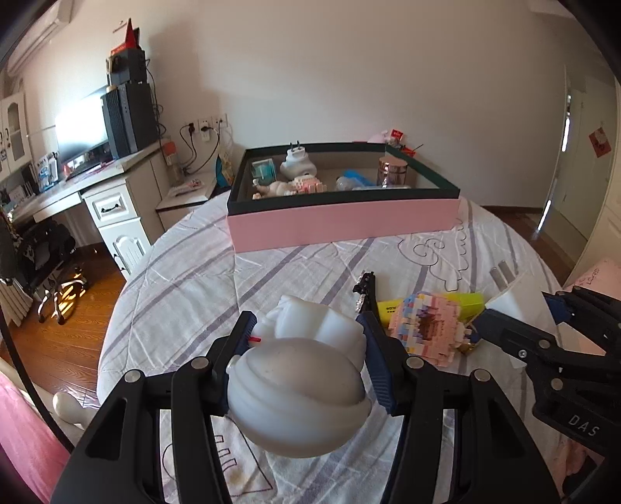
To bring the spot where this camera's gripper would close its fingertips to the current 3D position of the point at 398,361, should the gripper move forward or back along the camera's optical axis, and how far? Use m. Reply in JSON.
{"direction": "back", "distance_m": 0.053}

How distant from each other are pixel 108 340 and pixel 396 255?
12.22 inches

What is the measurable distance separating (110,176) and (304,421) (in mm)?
1136

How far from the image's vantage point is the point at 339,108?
121.0 centimetres

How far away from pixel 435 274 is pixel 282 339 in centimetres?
19.8

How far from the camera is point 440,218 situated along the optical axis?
27.1cm

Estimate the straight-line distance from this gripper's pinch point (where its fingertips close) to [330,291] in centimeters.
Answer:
8.3

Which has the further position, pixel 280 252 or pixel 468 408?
pixel 280 252

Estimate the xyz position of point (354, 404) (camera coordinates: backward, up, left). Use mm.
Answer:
(-65, -48, -16)

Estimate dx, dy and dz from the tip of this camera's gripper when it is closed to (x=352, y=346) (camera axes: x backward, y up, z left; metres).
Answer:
(0.041, -0.002, -0.019)

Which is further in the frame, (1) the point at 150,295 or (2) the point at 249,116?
(2) the point at 249,116

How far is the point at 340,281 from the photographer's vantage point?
219 mm

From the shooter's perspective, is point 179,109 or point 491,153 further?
point 491,153

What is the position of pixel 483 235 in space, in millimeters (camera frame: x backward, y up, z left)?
(-269, 28, -252)

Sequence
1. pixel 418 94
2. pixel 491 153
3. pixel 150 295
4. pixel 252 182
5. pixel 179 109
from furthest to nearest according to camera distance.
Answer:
pixel 491 153, pixel 418 94, pixel 179 109, pixel 252 182, pixel 150 295

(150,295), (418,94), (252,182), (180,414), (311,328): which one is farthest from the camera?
(418,94)

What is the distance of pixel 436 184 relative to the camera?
0.979 feet

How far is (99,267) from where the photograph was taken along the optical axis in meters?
1.353

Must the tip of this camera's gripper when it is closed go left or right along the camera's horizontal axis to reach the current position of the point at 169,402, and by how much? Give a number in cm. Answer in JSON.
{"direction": "left", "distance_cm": 4.6}

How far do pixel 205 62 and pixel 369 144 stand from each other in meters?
1.196

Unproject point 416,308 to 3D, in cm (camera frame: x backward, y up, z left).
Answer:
(-15.3, -3.7, -7.9)

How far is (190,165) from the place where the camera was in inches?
49.61

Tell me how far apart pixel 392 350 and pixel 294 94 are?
4.642ft

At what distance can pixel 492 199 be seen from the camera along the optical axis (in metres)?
1.752

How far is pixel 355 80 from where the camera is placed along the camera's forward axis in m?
1.107

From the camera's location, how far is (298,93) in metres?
1.132

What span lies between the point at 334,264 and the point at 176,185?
4.218 feet
